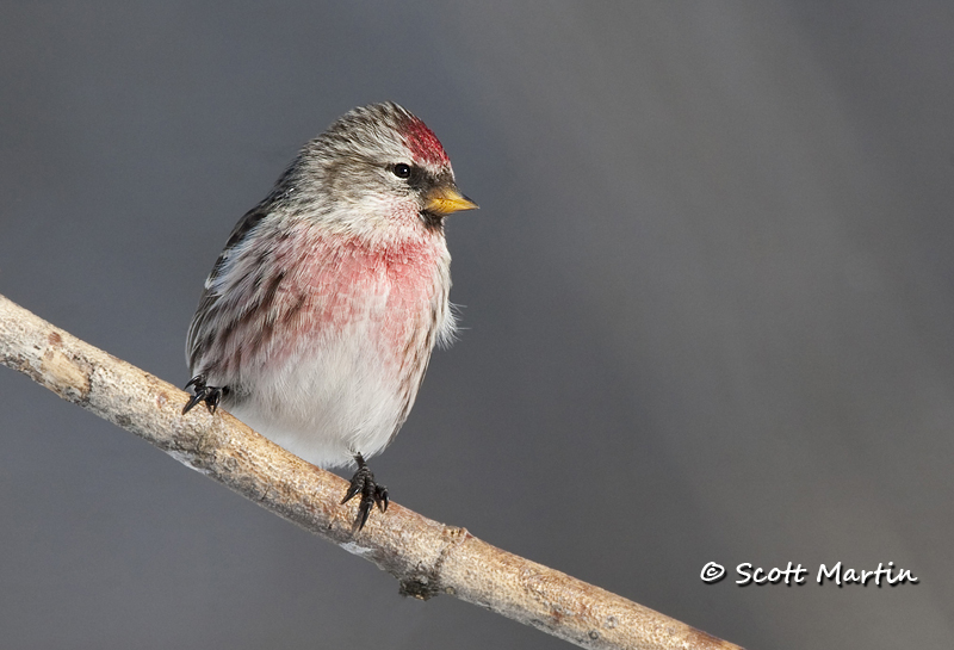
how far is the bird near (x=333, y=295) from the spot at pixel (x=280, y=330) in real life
1.5 cm
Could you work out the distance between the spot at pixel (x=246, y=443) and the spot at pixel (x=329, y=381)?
3.0 cm
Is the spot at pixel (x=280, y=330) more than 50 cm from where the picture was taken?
no
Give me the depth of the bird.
28.0 cm
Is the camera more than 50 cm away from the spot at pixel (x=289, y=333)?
no
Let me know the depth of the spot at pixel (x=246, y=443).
26.2 cm
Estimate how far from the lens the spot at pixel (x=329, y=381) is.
28.6 cm
